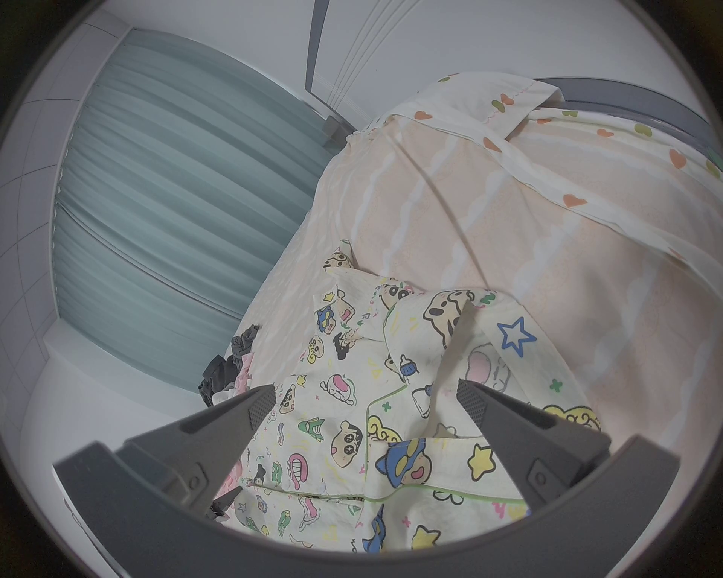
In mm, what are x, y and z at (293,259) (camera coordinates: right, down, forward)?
(-290, -127, 803)

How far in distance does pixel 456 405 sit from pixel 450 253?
123mm

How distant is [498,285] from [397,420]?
134 millimetres

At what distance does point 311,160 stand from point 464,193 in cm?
144.2

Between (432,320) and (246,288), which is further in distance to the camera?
(246,288)

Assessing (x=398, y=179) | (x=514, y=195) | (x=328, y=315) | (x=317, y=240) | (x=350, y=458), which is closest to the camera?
(x=514, y=195)

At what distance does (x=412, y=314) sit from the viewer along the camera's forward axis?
0.487ft

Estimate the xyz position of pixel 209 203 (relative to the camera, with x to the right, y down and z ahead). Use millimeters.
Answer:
(-1078, -612, 1097)

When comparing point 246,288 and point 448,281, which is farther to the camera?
point 246,288

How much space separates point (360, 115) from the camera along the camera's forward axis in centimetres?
71.1

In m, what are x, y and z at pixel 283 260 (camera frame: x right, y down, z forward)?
(-0.421, -0.160, 1.014)

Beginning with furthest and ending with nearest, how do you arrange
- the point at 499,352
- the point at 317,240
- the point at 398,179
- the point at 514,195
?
the point at 317,240 → the point at 398,179 → the point at 514,195 → the point at 499,352

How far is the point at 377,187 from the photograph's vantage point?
23.4 cm

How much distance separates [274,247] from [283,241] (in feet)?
0.280

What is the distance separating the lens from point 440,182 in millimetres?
188

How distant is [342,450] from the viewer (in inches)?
6.65

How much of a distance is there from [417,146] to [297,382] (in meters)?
0.373

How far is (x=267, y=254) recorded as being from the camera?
1436mm

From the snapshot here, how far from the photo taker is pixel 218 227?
1201mm

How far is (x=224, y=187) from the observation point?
1093 mm

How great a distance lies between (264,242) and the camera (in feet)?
4.540

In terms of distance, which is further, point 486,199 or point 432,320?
point 486,199

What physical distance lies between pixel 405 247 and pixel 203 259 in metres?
1.666
